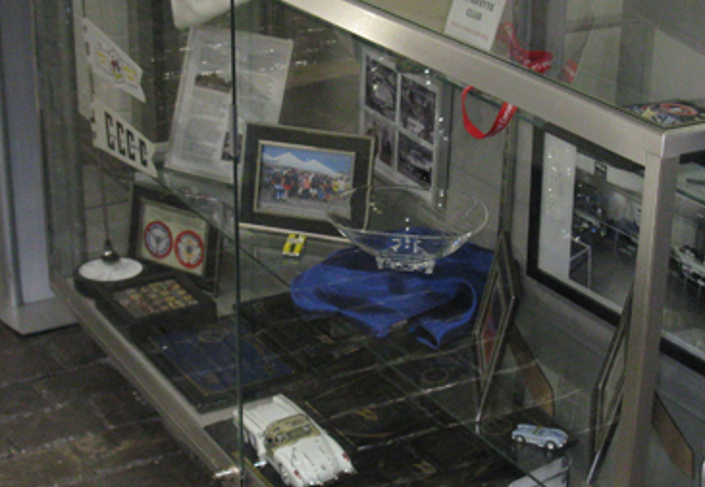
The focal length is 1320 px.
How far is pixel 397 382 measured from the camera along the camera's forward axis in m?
2.50

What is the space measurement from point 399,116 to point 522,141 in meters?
0.26

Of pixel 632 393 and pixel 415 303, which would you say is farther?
pixel 415 303

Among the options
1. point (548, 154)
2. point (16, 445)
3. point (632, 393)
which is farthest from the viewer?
point (16, 445)

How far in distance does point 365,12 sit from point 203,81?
85 centimetres

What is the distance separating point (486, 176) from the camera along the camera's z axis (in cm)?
238

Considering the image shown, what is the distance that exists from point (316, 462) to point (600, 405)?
0.71 meters

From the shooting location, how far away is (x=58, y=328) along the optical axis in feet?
12.2

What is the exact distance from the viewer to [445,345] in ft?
8.07

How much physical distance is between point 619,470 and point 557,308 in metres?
0.68

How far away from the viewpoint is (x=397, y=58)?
2165 mm

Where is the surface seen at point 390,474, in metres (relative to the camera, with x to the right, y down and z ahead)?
(0.07, 0.44, 2.51)

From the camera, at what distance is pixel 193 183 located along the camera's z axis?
292 centimetres

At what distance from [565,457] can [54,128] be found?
1.88 meters

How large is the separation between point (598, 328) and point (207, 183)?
3.44 feet

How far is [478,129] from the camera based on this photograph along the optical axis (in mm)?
2239

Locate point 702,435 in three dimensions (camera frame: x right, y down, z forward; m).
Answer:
(0.51, 0.28, 1.89)

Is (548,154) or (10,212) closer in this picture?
(548,154)

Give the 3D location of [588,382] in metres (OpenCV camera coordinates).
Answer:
(0.39, 0.23, 2.14)

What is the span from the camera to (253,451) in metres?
2.66

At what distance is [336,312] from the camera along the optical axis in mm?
2586

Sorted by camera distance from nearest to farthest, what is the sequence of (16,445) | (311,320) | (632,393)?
(632,393) < (311,320) < (16,445)

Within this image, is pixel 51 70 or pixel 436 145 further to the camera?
pixel 51 70
